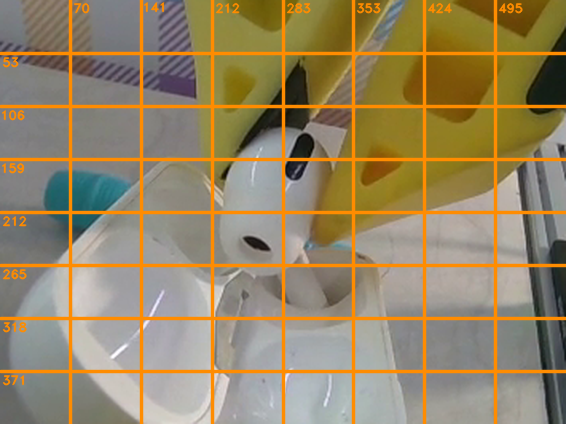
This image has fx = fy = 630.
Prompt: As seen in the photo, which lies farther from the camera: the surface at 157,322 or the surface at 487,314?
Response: the surface at 487,314

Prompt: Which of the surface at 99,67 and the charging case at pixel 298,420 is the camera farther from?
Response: the surface at 99,67

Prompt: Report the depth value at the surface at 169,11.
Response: ~75.0 cm

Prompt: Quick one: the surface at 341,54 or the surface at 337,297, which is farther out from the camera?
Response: the surface at 341,54

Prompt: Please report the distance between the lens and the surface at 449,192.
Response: ~8.9 cm

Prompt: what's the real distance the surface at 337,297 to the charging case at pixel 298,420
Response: ~2.7 cm

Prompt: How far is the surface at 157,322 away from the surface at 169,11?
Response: ~73.5 cm

